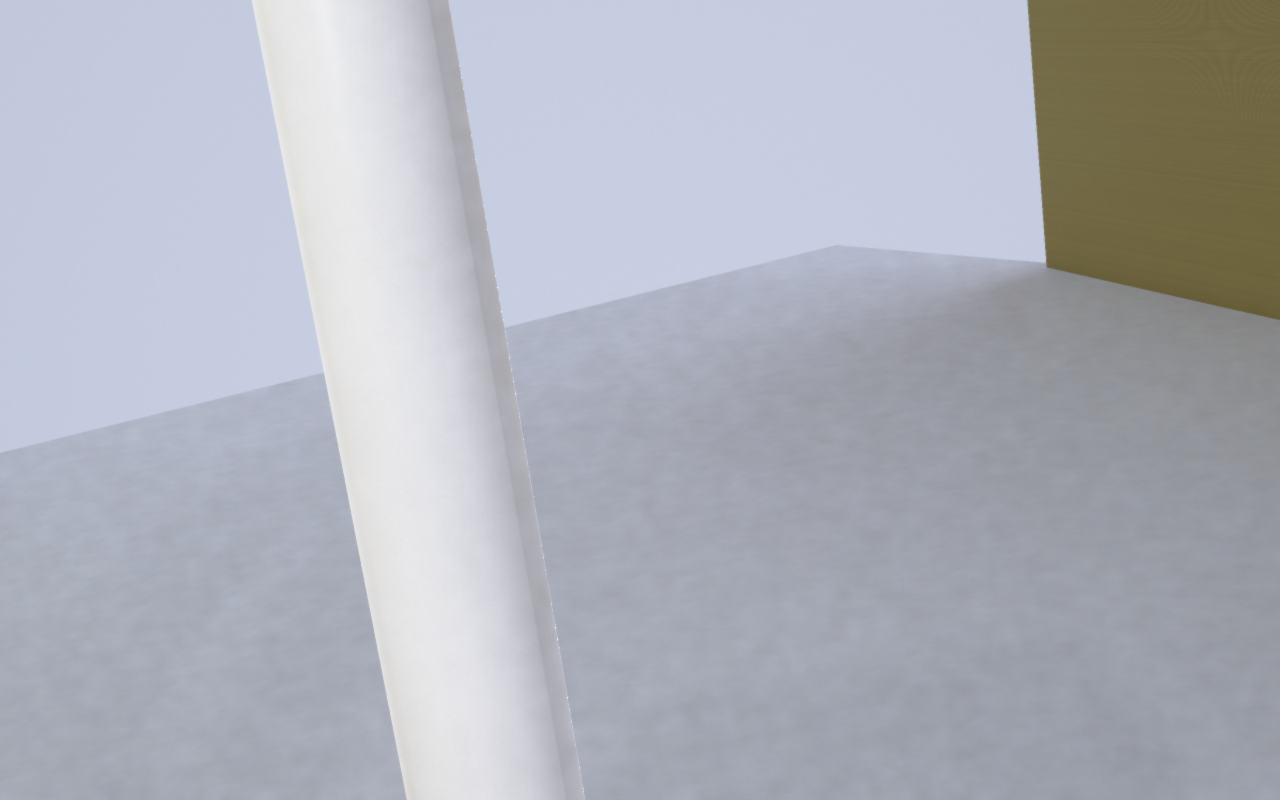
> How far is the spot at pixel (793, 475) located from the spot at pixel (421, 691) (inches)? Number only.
141.0
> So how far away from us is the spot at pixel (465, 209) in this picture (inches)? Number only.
14.8
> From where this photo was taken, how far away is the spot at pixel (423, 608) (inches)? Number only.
15.2
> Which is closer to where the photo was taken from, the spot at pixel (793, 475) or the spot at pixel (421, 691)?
spot at pixel (421, 691)
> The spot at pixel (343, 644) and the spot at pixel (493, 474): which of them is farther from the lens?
spot at pixel (343, 644)
